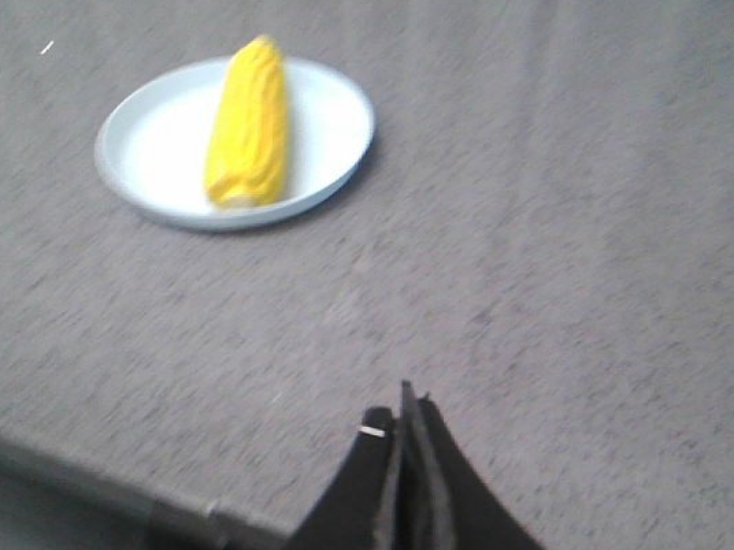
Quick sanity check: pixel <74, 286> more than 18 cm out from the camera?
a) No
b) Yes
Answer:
b
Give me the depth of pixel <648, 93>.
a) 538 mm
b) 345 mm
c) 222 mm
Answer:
a
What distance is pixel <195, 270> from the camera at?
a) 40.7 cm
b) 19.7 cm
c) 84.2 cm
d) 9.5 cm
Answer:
a
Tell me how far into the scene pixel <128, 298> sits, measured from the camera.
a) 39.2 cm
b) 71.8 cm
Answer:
a
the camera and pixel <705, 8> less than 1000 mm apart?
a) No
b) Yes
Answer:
b
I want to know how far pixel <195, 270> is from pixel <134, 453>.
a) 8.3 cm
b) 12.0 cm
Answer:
b
